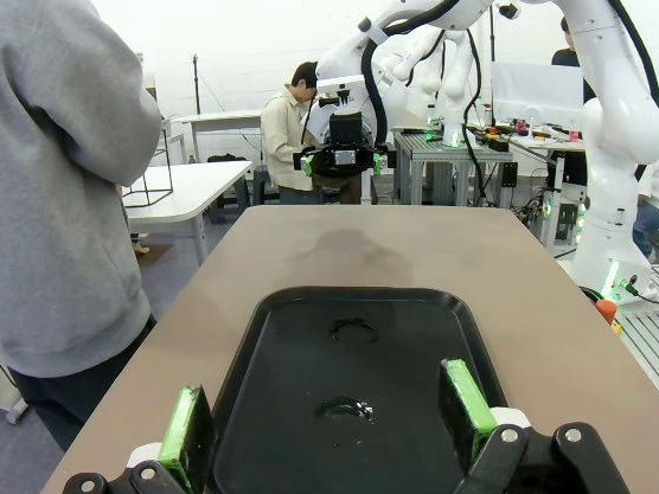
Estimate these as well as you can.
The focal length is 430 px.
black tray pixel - <407, 353>
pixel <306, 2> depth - 11 feet
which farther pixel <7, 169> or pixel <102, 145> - pixel <102, 145>
